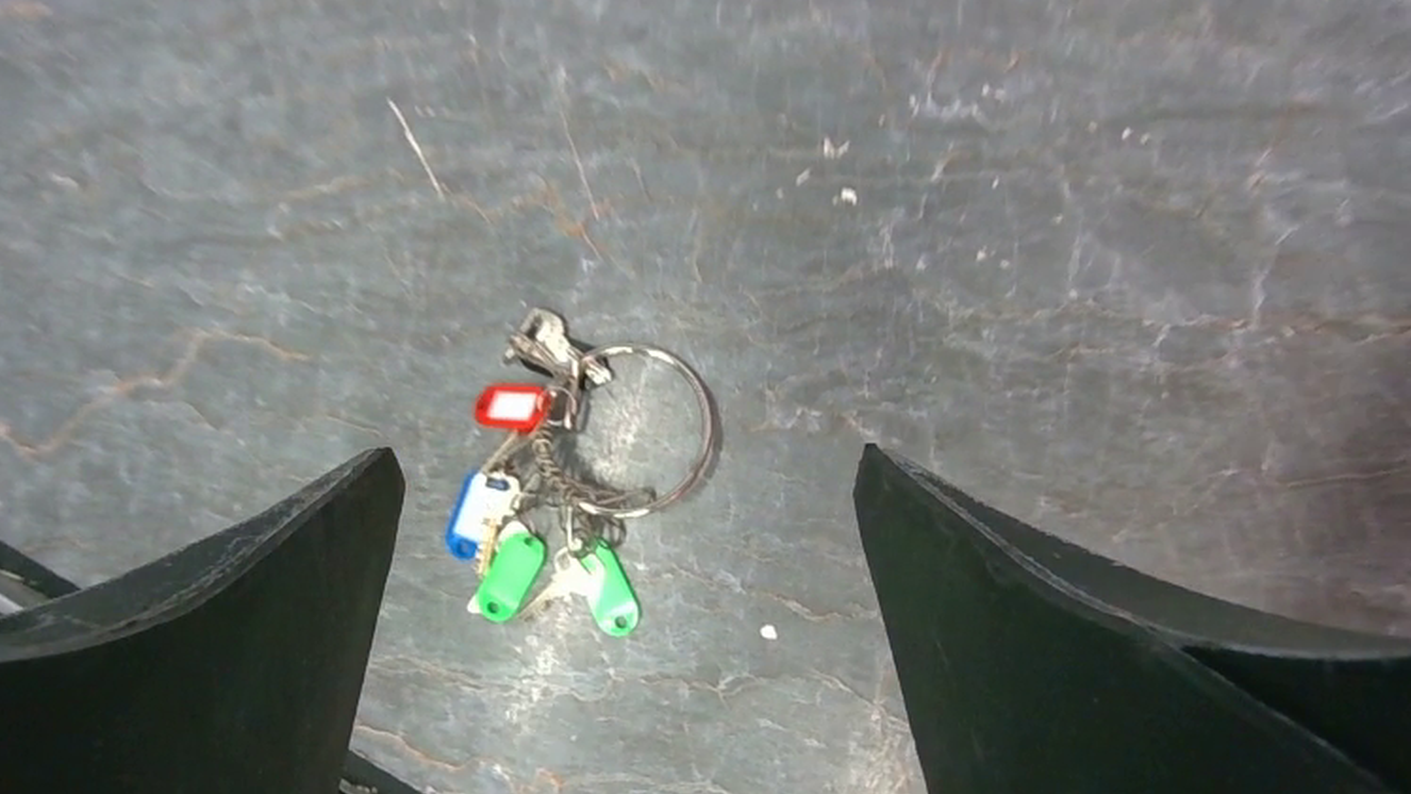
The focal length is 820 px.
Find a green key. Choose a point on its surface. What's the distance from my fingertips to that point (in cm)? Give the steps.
Where the fingertips would meet: at (626, 469), depth ≈ 14.9 cm
Green key: at (615, 612), depth ≈ 38.7 cm
Forward = object depth - fingertip depth = 38.7 - 14.9 = 23.8 cm
Right of the fingertips ≈ -0.9 cm
Down from the fingertips ≈ 9.6 cm
Total distance = sqrt(forward^2 + right^2 + down^2) = sqrt(23.8^2 + (-0.9)^2 + 9.6^2) = 25.7 cm
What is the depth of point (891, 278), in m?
0.367
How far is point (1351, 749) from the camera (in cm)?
5.1
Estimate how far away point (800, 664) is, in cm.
36.4
